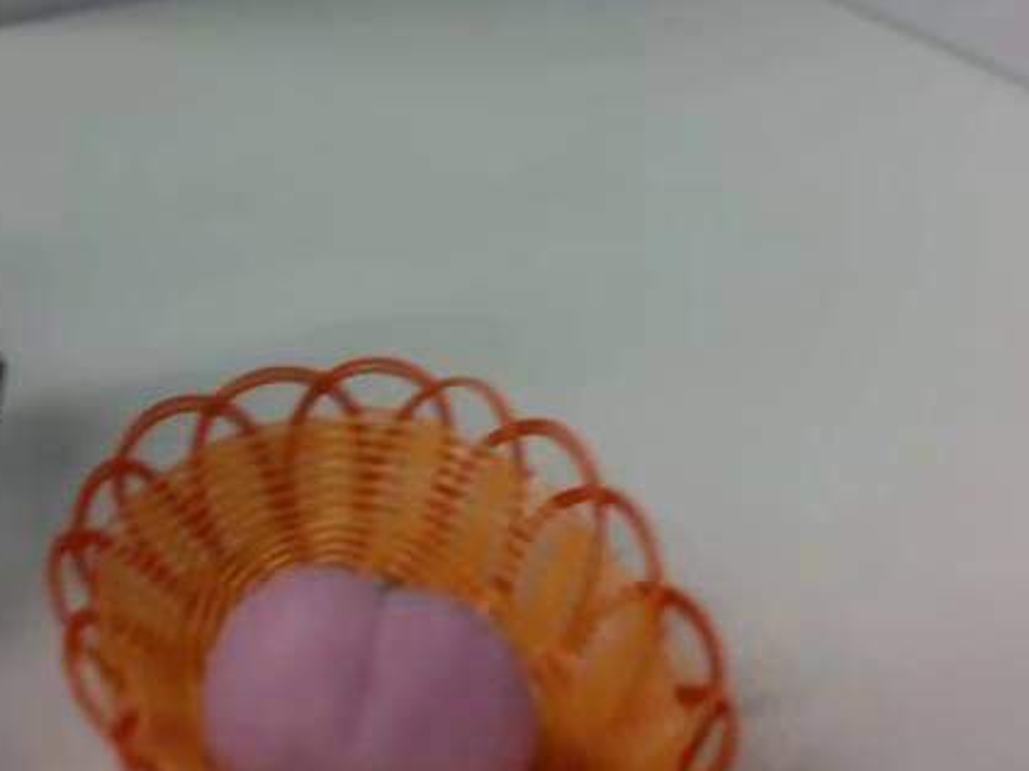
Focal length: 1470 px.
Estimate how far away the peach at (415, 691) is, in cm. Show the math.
Actual size ≈ 6.2 cm
Edge pixels: (203, 691), (531, 691)
Apparent size = 531 - 203 = 328 px
Depth = focal length × actual size / apparent size = 1470 × 6.2 / 328 = 27.8 cm
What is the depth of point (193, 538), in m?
0.35
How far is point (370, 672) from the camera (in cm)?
26.5
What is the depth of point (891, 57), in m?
0.60
